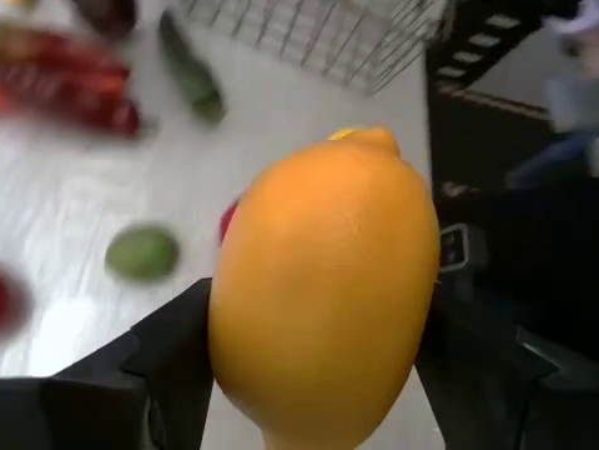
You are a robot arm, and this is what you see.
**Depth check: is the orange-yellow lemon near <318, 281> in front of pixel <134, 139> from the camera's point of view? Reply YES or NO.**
YES

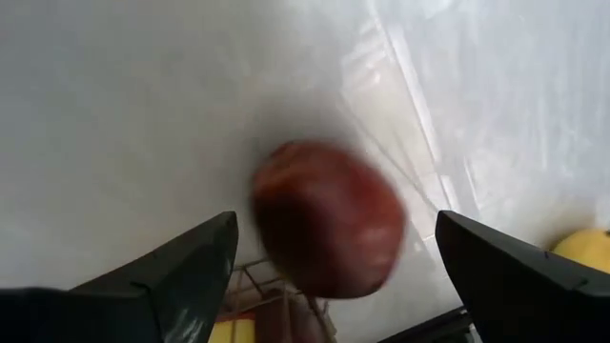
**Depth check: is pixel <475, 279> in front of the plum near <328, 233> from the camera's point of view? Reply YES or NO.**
YES

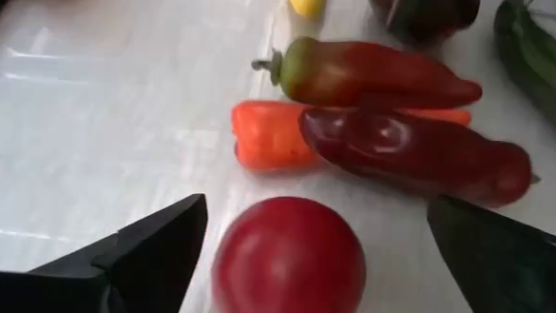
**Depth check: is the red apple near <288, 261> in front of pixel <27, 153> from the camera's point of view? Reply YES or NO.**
YES

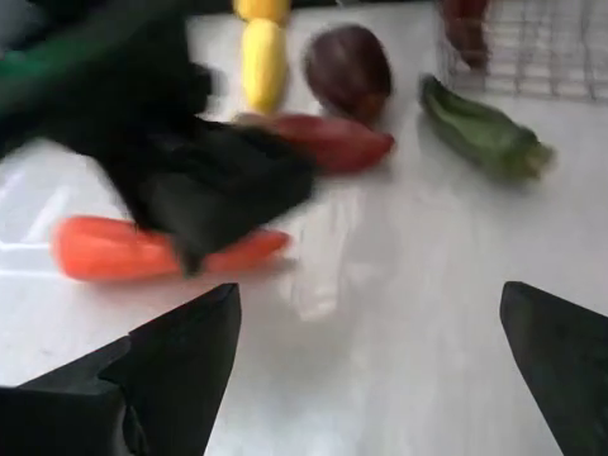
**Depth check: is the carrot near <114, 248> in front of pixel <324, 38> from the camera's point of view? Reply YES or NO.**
YES

